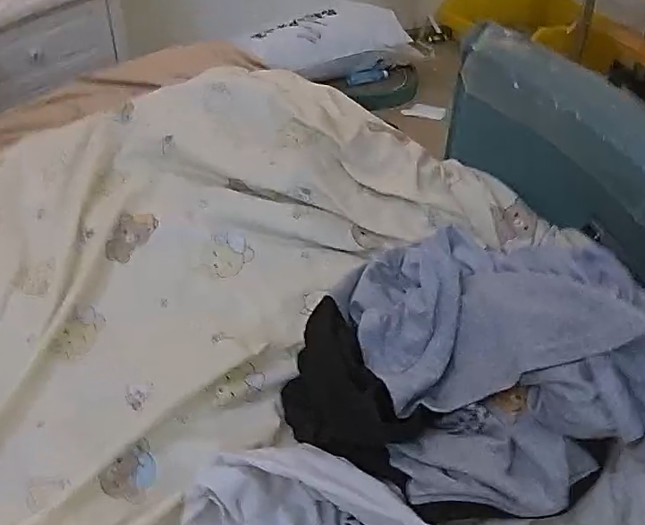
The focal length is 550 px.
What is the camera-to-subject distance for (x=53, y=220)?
1.991 ft

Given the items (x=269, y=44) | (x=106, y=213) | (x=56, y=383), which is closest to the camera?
(x=56, y=383)

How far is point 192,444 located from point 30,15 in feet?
3.725

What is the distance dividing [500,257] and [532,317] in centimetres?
8.5

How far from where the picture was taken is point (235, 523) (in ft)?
1.274

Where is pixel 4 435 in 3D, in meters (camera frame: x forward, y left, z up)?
(0.431, 0.297, -0.144)

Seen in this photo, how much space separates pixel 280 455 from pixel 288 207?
30.1 centimetres

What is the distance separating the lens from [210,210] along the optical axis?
24.29 inches

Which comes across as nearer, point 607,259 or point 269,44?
point 607,259

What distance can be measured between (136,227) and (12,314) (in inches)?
6.63

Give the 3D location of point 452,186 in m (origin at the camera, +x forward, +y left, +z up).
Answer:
(0.582, -0.137, 0.084)

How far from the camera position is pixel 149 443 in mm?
439

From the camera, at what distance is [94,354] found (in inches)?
19.58

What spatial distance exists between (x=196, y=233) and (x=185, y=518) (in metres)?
0.313

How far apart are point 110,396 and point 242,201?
0.865 feet

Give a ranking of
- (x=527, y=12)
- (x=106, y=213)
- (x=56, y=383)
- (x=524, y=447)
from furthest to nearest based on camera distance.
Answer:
(x=527, y=12)
(x=106, y=213)
(x=56, y=383)
(x=524, y=447)

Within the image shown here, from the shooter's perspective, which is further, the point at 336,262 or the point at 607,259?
the point at 336,262

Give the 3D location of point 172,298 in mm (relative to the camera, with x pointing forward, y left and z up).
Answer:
(545, 152, -33)

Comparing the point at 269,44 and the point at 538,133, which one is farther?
the point at 269,44

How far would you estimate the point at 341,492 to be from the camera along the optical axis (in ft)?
1.187

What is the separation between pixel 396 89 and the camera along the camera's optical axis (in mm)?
1714

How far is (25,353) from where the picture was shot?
48.8cm

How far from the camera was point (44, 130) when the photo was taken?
80.2 cm
